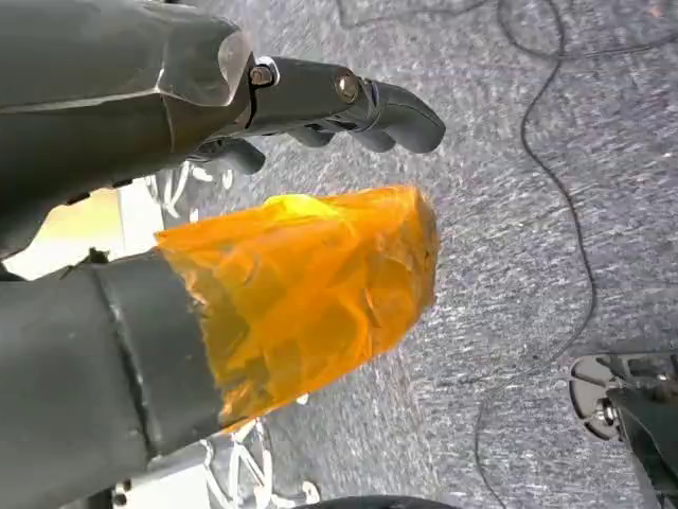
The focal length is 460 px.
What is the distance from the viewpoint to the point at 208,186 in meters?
1.02

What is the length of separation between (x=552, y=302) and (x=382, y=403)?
0.31 m

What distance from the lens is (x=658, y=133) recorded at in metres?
0.44

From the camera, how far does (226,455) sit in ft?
3.10

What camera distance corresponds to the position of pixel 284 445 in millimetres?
879

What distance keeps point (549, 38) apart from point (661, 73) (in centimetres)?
11.9

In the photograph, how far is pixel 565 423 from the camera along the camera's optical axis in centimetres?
51.7

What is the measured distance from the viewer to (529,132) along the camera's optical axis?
52.4 centimetres

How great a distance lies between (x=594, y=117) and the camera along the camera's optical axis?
18.76 inches

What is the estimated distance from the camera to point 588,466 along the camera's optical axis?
50.2cm

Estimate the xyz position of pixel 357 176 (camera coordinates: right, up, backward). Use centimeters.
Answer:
(2.8, 12.1, -70.8)

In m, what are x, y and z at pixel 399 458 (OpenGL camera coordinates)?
(0.091, -0.309, -0.688)

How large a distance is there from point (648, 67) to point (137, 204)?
1.13 m

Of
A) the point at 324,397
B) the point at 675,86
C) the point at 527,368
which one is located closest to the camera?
the point at 675,86

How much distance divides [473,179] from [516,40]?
6.45 inches

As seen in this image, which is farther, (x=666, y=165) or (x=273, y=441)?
(x=273, y=441)

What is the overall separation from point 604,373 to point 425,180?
0.31 m

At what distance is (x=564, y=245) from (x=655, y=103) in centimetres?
15.9

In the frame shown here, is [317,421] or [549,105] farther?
[317,421]

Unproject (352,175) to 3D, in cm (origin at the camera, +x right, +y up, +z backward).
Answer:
(2.0, 12.4, -71.5)

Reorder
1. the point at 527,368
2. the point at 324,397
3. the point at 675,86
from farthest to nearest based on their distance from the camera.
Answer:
the point at 324,397 → the point at 527,368 → the point at 675,86

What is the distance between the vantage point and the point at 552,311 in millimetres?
519

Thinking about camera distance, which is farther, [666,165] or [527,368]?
[527,368]
